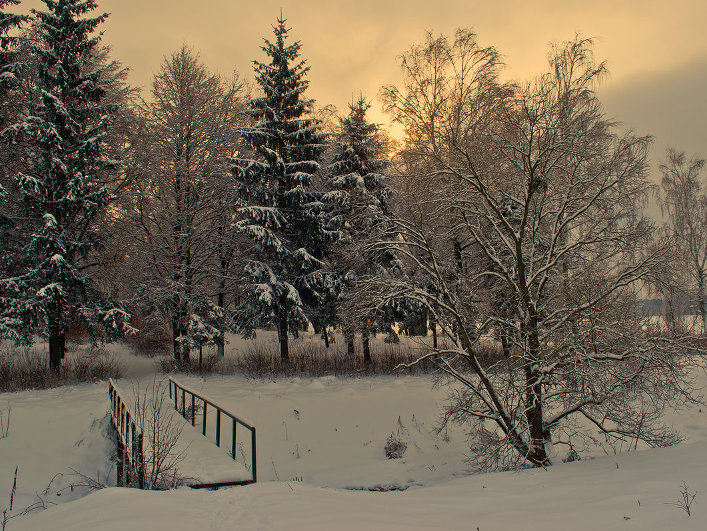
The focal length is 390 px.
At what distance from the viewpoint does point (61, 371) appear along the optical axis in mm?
14079

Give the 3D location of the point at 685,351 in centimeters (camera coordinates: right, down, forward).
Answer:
(681, 176, 786)

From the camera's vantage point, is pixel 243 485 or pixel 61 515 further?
pixel 243 485

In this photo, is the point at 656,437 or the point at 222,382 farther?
the point at 222,382

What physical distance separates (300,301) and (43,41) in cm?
1394

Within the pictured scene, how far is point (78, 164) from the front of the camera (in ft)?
48.9

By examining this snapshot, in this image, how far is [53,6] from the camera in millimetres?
15034

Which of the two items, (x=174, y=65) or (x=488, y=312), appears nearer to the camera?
(x=488, y=312)

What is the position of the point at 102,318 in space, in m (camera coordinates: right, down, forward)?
(-9.11, 1.92, 14.70)

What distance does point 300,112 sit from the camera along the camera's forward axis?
708 inches

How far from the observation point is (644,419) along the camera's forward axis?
8.01 m

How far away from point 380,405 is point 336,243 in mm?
7550

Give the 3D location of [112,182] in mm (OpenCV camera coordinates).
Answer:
(-9861, -3412, 16593)

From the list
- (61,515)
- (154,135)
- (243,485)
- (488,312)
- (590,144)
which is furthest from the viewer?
(154,135)

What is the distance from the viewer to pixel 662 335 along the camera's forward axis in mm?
7934

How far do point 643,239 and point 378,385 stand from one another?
9.45 metres

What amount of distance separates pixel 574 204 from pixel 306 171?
36.7 feet

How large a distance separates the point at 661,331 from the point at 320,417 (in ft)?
30.3

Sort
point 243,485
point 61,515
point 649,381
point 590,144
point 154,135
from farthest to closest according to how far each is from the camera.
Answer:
point 154,135, point 590,144, point 649,381, point 243,485, point 61,515

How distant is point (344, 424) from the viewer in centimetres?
1208

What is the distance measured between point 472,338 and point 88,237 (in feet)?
47.2

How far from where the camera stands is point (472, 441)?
1112cm

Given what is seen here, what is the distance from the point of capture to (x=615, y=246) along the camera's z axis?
9.15m
